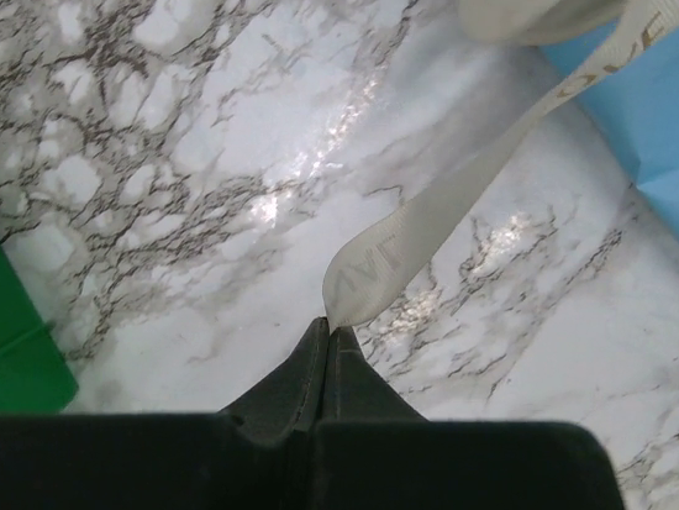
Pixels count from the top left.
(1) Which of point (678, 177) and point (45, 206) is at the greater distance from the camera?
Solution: Point (45, 206), it's more distant.
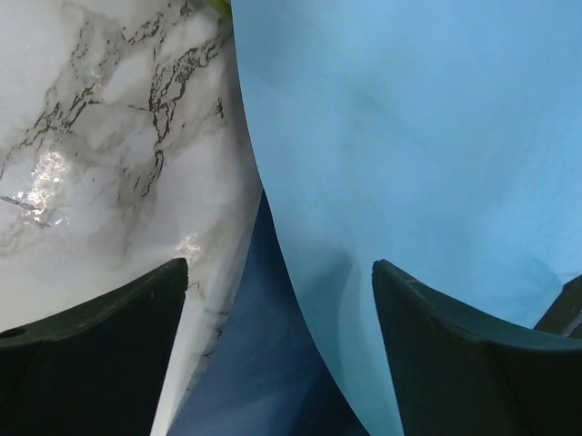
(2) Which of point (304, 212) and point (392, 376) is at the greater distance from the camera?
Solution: Point (304, 212), it's more distant.
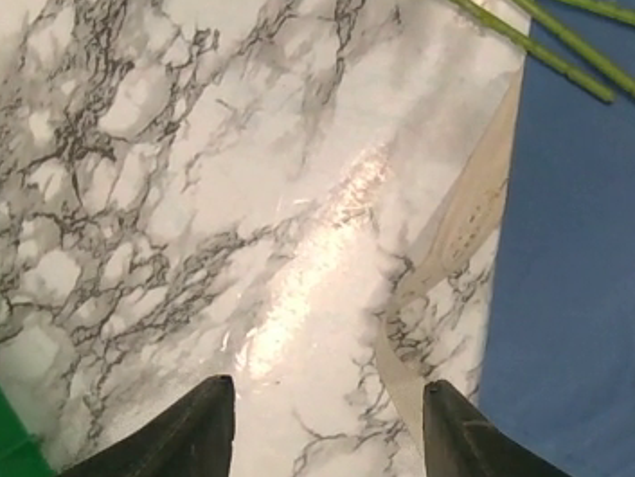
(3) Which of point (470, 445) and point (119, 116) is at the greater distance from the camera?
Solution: Point (119, 116), it's more distant.
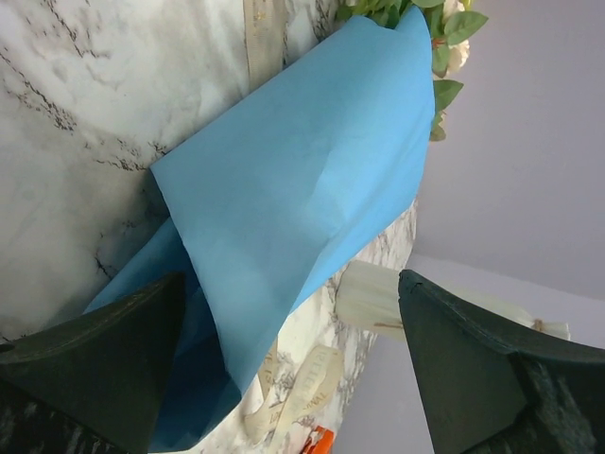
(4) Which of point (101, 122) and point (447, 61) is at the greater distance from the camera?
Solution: Point (447, 61), it's more distant.
